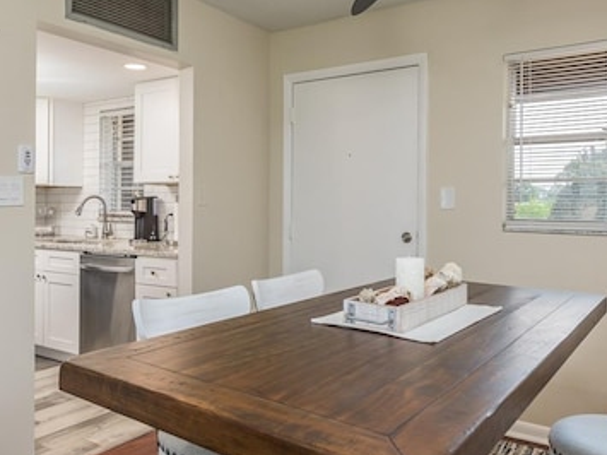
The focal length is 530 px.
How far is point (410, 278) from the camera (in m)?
1.595
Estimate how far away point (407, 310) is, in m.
1.508
